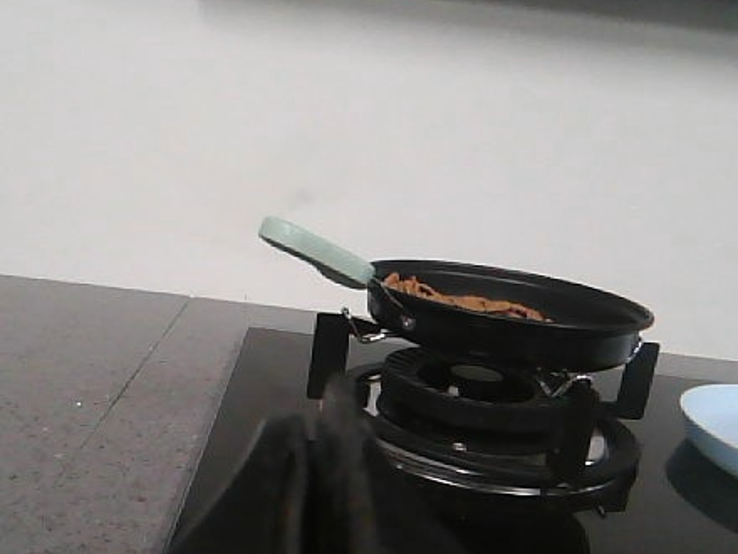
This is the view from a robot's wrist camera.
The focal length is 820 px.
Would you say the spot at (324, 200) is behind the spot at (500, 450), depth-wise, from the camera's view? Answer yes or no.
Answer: yes
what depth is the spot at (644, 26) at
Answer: Approximately 71.3 centimeters.
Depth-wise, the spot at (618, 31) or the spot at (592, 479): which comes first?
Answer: The spot at (592, 479).
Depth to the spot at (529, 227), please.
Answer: Estimated at 75.1 centimeters.
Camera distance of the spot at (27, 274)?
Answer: 73.6 centimeters.
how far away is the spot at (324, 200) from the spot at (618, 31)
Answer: Looks like 28.5 centimeters.
